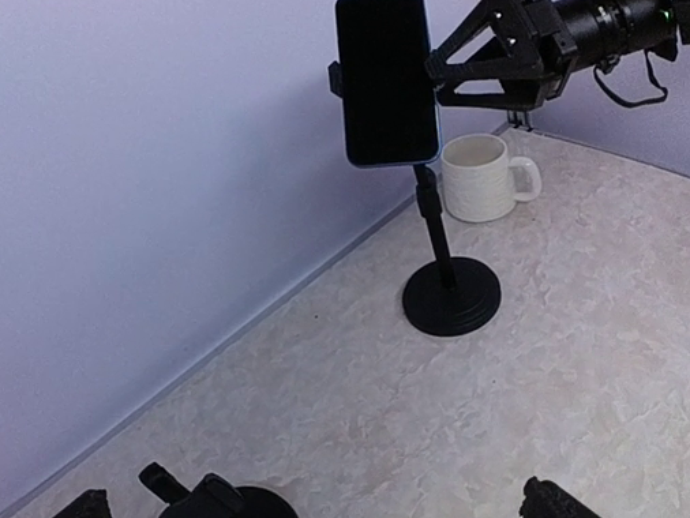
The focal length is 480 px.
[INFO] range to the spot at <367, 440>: 43.3 cm
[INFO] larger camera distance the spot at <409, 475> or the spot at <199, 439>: the spot at <199, 439>
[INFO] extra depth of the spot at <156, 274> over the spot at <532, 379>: 10.5 cm
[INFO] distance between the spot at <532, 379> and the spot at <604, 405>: 7.6 cm
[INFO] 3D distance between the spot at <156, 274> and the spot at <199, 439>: 19.7 cm
